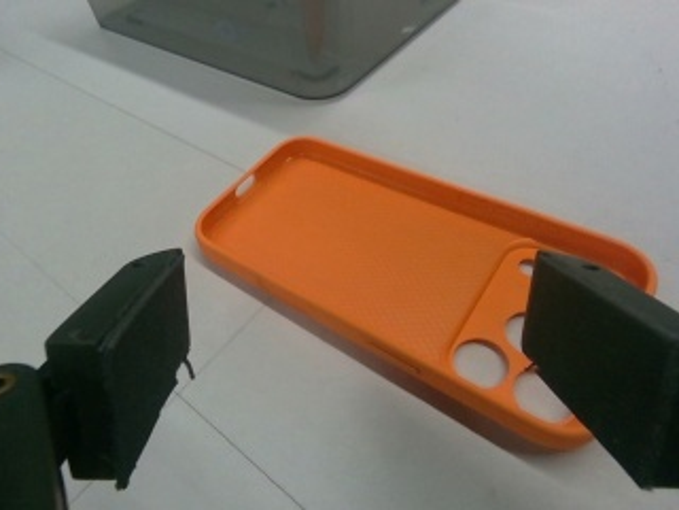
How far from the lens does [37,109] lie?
0.874 ft

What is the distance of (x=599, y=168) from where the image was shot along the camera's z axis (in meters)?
0.20

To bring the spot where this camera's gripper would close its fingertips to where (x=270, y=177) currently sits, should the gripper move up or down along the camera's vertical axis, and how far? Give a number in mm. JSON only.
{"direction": "up", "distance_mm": 44}

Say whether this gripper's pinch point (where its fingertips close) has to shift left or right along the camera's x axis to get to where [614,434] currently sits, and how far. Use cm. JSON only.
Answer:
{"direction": "right", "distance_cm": 4.3}

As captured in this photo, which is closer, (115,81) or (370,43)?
(370,43)

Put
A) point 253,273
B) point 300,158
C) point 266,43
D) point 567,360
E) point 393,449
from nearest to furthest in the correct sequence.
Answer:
point 567,360 → point 393,449 → point 253,273 → point 300,158 → point 266,43

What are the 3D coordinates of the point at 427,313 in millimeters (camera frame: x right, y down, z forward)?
(30, 20, 159)

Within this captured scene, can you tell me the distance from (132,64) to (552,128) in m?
0.25

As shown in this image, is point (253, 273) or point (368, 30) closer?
point (253, 273)

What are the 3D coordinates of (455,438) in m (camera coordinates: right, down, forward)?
(0.033, 0.053, 0.133)

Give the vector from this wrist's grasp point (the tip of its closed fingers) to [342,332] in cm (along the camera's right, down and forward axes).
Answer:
(-0.1, 1.8, 4.3)

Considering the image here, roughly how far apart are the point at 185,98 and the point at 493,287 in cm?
20.1

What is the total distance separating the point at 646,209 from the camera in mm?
184

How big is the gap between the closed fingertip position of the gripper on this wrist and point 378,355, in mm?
46

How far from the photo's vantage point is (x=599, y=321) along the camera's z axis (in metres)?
0.08

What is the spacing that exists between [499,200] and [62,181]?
0.20m

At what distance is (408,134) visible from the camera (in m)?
0.22

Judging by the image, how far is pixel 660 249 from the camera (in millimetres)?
171

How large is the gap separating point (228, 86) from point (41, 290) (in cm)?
15.2

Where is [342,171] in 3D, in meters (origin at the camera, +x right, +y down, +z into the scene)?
(0.001, -0.038, 0.209)

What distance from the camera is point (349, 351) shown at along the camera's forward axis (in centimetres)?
15.3

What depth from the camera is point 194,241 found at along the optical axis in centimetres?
19.0

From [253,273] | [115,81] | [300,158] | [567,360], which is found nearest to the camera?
[567,360]

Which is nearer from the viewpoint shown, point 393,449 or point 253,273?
point 393,449

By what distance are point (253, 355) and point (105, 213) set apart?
4.26 inches

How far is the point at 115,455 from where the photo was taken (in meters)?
0.07

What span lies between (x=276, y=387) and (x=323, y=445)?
24mm
